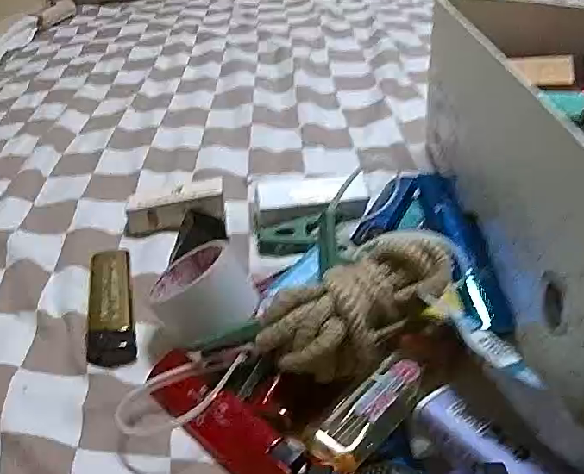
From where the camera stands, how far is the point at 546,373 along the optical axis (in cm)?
19.5

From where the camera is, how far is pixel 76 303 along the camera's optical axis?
0.258 m

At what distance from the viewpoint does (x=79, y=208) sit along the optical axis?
0.339 m

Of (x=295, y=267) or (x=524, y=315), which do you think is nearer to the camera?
(x=524, y=315)

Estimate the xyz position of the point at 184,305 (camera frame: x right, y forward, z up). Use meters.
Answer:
(-0.044, 0.211, -0.026)

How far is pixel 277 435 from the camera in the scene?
18.2cm

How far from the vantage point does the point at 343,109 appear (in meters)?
0.452

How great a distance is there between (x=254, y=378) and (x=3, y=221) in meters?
0.237

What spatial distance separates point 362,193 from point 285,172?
0.252 feet

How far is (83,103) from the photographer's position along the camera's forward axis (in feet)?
1.625

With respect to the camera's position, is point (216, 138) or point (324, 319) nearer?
point (324, 319)

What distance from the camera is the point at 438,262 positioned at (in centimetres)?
20.2

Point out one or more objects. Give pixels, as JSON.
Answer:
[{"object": "rope coil", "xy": [351, 308]}]

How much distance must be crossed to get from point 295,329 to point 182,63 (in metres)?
0.461

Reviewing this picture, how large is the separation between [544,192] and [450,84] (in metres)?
0.137

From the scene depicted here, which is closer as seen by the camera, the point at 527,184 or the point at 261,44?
the point at 527,184

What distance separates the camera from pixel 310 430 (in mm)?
172

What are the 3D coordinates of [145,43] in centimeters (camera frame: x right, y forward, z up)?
(-19.5, 63.6, 25.2)
